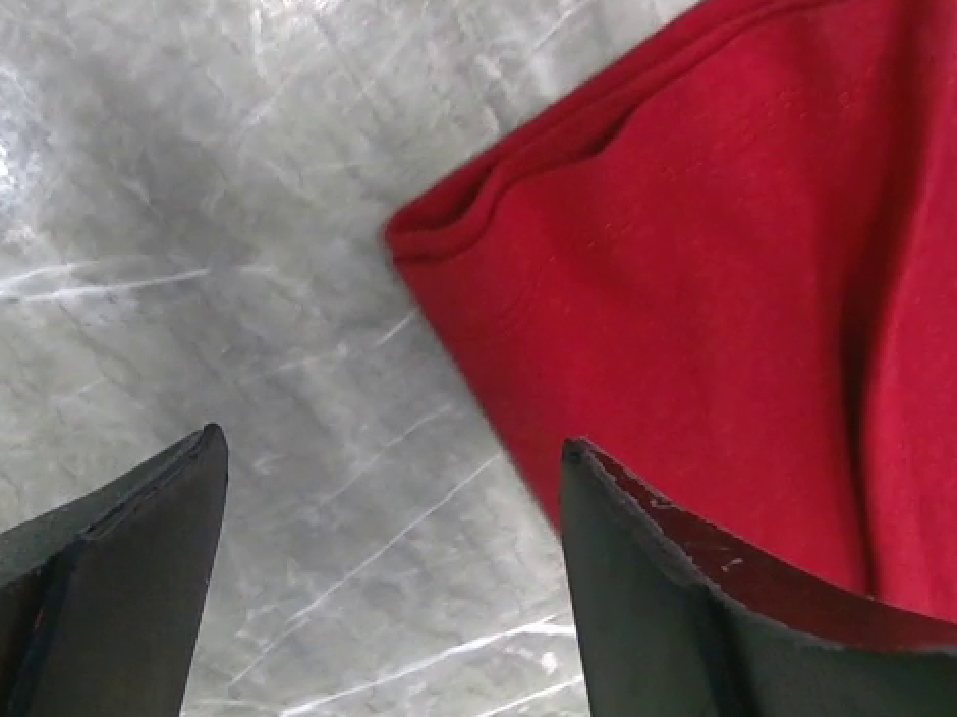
* **end effector to the red cloth at (772, 265) axial (millimetres):** 68
* **the red cloth at (772, 265) horizontal side vs hand:** right
